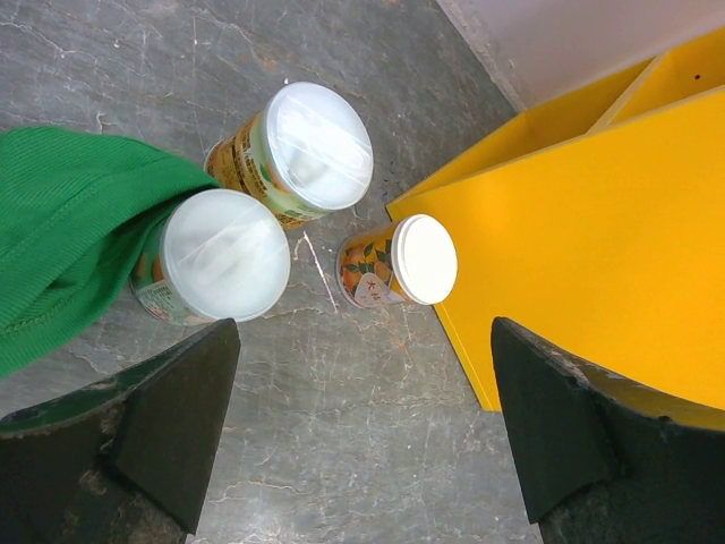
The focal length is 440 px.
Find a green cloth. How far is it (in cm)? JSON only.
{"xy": [84, 197], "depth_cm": 20.2}
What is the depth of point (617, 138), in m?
0.268
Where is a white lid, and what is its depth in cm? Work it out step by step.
Location: (224, 248)
Opposite edges: (161, 255), (289, 255)
Span in the image = 289 - 161 = 128 px
Actual span ≈ 6.6 cm
Distance = focal length · actual span / span in the image = 440 · 6.6 / 128 = 22.7 cm
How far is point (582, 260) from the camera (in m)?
0.318
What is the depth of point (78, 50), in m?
0.250
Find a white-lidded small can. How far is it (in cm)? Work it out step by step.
Location: (300, 155)
Opposite edges: (257, 114), (338, 209)
Span in the image = √((338 - 257)² + (209 - 114)²) = 125 px
Actual span ≈ 6.7 cm
Distance = focal length · actual span / span in the image = 440 · 6.7 / 125 = 23.6 cm
